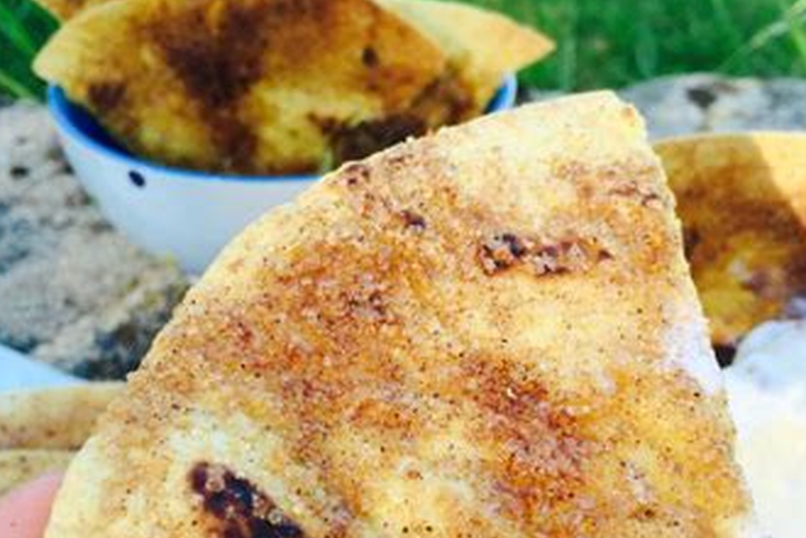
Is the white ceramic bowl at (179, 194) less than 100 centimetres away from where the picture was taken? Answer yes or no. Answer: Yes.
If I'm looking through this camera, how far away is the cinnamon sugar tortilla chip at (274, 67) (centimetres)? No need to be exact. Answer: 56 centimetres.
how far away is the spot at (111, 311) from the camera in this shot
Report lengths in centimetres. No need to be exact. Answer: 60 centimetres.
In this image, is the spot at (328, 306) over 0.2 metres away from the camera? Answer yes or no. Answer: Yes.
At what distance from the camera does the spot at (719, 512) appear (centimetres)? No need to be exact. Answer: 37 centimetres.
